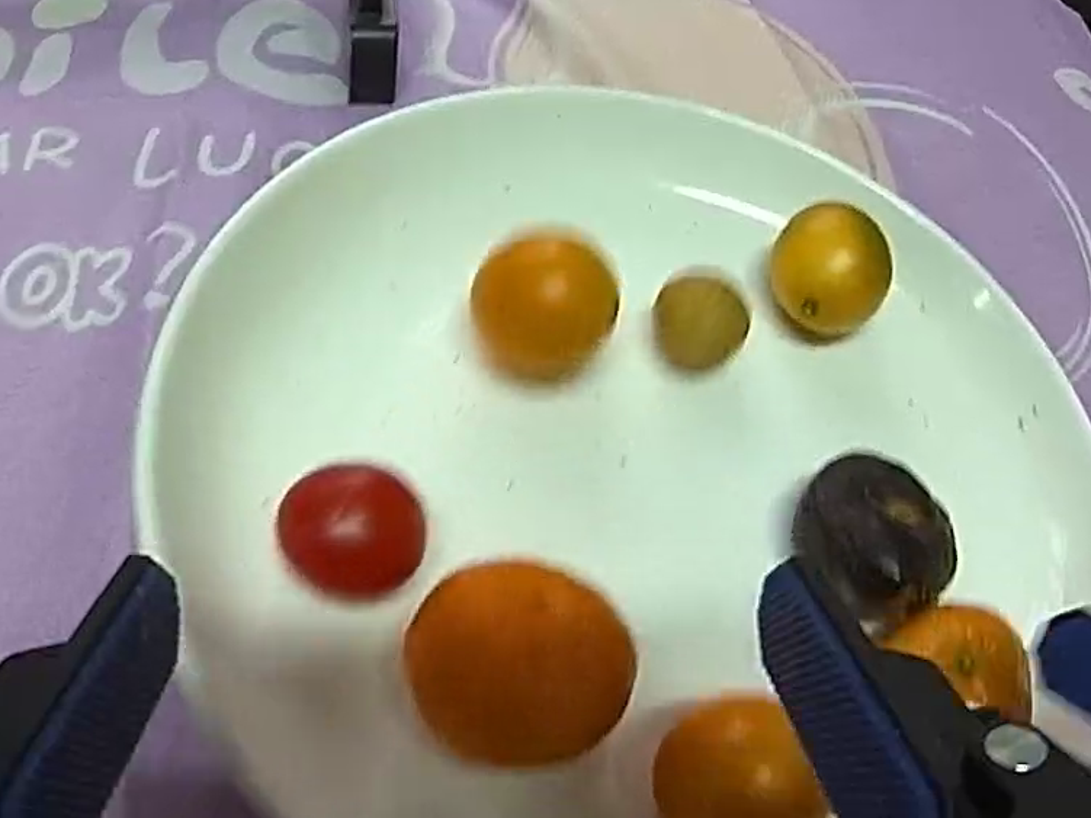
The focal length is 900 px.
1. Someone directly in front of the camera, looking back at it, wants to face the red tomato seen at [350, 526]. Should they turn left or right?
right
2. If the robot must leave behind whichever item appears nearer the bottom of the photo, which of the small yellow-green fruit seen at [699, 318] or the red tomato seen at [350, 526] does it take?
the small yellow-green fruit
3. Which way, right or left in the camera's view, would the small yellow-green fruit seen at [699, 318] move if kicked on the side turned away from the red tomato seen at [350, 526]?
left
